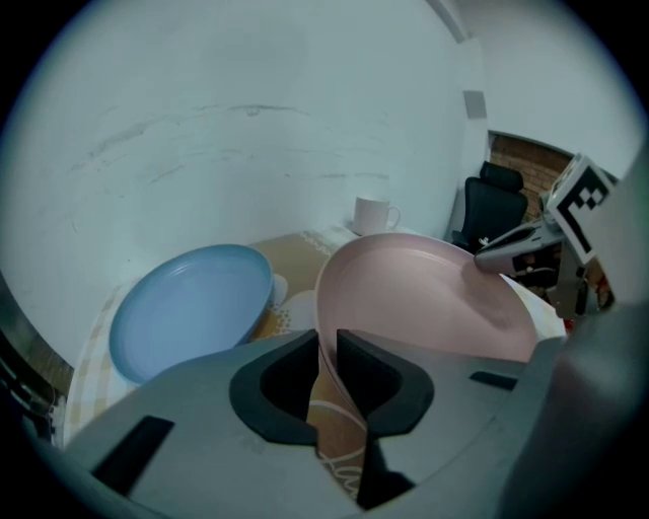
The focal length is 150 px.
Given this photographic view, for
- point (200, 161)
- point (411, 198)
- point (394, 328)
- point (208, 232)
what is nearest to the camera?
point (394, 328)

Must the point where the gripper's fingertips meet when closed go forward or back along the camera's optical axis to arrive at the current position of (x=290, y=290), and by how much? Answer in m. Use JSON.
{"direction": "forward", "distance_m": 0.099}

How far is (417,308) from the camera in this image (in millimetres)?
162

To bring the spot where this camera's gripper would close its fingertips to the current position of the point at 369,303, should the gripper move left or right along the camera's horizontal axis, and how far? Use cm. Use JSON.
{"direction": "right", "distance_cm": 3.7}

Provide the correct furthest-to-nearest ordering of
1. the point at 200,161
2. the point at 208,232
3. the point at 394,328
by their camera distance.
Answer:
the point at 208,232, the point at 200,161, the point at 394,328

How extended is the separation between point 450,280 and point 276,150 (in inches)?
15.30

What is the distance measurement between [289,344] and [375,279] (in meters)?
0.127

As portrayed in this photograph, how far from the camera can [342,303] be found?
145mm

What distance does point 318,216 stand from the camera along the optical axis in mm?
394

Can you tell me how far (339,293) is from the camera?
0.149 meters

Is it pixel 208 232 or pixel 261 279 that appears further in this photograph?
pixel 208 232

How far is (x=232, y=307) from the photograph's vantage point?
17.1 cm

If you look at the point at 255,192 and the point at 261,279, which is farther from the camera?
the point at 255,192

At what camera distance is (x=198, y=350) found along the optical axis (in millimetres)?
119

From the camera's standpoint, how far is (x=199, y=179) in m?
0.216

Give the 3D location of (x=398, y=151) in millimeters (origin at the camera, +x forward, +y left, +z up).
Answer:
(441, -244, 368)

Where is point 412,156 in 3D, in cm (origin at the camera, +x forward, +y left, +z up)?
(49.0, -33.1, 39.5)

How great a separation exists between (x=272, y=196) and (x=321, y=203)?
129 mm

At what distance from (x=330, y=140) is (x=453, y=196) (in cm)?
112.4

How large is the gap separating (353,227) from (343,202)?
0.093 m

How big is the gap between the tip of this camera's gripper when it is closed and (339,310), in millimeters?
31

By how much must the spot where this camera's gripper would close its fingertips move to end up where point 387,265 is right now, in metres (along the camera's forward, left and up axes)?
(0.082, -0.071, 0.043)

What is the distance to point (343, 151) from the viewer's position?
0.346 m

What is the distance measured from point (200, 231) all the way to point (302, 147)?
282 millimetres

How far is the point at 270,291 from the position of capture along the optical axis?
0.161m

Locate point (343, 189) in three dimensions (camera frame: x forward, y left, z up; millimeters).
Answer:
(398, -42, 188)

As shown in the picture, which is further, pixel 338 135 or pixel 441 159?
pixel 441 159
